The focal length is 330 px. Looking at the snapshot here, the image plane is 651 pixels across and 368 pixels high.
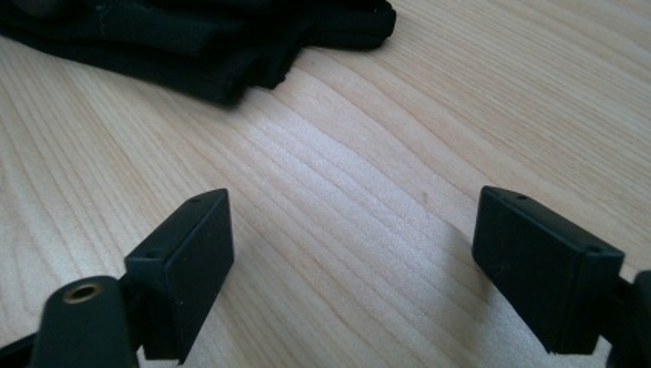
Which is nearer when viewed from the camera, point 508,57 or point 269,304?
point 269,304

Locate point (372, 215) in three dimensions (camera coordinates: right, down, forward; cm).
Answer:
(1.6, 1.1, 11.0)

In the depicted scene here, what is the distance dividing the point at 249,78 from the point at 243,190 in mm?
50

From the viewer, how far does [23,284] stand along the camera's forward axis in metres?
0.099

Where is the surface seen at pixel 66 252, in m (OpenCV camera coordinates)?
(-0.081, 0.022, 0.104)

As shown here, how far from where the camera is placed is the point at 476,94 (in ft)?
0.448

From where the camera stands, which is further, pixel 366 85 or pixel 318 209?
pixel 366 85

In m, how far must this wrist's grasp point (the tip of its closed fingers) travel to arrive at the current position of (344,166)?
0.015

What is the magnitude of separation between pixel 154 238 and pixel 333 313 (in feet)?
0.178

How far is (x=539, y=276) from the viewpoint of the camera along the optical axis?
0.067m

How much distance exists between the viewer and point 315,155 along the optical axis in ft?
0.400

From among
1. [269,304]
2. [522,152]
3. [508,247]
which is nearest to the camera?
[508,247]

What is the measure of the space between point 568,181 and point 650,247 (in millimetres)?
29

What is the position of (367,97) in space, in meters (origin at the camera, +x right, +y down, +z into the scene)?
(0.017, -0.035, 0.136)

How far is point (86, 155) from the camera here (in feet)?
0.400

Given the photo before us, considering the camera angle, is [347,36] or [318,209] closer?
[318,209]

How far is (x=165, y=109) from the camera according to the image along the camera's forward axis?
0.435ft

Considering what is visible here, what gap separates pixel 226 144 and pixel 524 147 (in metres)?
0.111

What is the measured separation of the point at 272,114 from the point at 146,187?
5.3 cm

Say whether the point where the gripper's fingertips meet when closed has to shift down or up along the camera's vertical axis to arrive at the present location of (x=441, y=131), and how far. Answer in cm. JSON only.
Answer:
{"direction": "up", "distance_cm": 2.7}

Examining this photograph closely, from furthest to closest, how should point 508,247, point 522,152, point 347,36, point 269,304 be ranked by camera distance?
point 347,36 > point 522,152 > point 269,304 > point 508,247

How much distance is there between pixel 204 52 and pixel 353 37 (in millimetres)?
64

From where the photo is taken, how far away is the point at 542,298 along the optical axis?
0.067 meters

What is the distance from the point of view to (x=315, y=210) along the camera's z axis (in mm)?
111

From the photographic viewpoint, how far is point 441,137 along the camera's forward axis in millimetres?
126

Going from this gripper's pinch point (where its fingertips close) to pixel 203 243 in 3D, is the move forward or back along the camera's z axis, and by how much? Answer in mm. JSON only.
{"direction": "back", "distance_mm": 41}

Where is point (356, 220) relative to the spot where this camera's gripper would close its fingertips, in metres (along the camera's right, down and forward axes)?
(0.002, 0.005, -0.003)
